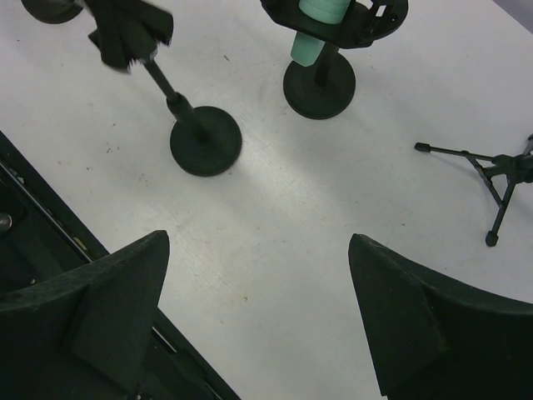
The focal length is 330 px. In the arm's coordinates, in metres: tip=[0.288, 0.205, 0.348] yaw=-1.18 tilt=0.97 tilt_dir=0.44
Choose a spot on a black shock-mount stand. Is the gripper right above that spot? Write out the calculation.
Black shock-mount stand: pixel (319, 91)
Going straight down, the gripper lands at: (276, 234)
Gap right in the picture ~ 0.065 m
Gap up in the picture ~ 0.215 m
Picture right, in the arm's axes = (cos(yaw), sin(yaw)) = (cos(-1.18), sin(-1.18)) = (0.381, -0.925)
Picture up, in the arm's axes = (-sin(yaw), cos(yaw)) = (0.925, 0.381)
Move = gap right * picture right + gap up * picture up = 0.065 * (0.381, -0.925) + 0.215 * (0.925, 0.381) = (0.224, 0.022) m
Goal = tip + move = (0.288, 0.205) + (0.224, 0.022) = (0.512, 0.227) m
Length of the move = sqrt(0.224**2 + 0.022**2) = 0.225 m
Lined up (within 0.02 m)? 0.225 >= 0.02, so no
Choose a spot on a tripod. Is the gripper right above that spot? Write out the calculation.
Tripod: pixel (517, 168)
Going straight down, the gripper lands at: (276, 234)
Gap right in the picture ~ 0.298 m
Gap up in the picture ~ 0.084 m
Picture right, in the arm's axes = (cos(yaw), sin(yaw)) = (cos(-1.18), sin(-1.18)) = (0.381, -0.925)
Picture up, in the arm's axes = (-sin(yaw), cos(yaw)) = (0.925, 0.381)
Move = gap right * picture right + gap up * picture up = 0.298 * (0.381, -0.925) + 0.084 * (0.925, 0.381) = (0.191, -0.244) m
Goal = tip + move = (0.288, 0.205) + (0.191, -0.244) = (0.479, -0.039) m
Length of the move = sqrt(0.191**2 + (-0.244)**2) = 0.310 m
Lined up (within 0.02 m)? 0.310 >= 0.02, so no
